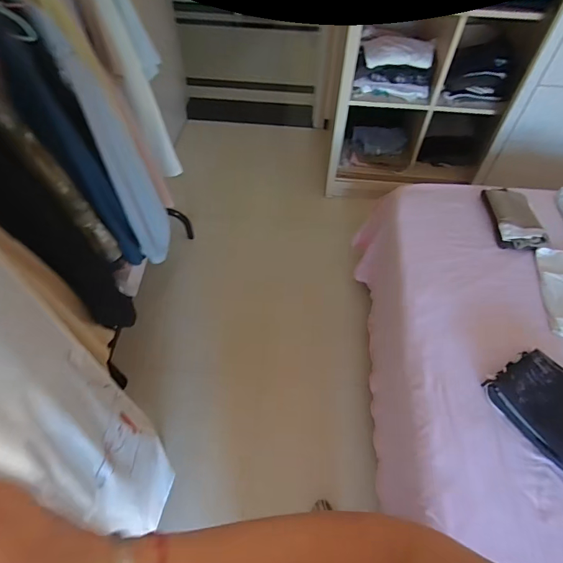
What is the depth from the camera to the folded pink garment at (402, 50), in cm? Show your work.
Edge pixels: (363, 52), (434, 52)
Actual span parallel to the image plane ≈ 29.9 cm
Span in the image = 434 − 363 = 71 px
Focal length ≈ 400 px
Distance = focal length × actual span ÷ span in the image = 400 × 29.9 ÷ 71 = 168.5 cm
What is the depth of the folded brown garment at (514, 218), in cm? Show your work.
Edge pixels: (505, 188), (526, 249)
Actual span parallel to the image plane ≈ 21.3 cm
Span in the image = √((526 − 505)² + (249 − 188)²) = 65 px
Distance = focal length × actual span ÷ span in the image = 400 × 21.3 ÷ 65 = 131.1 cm
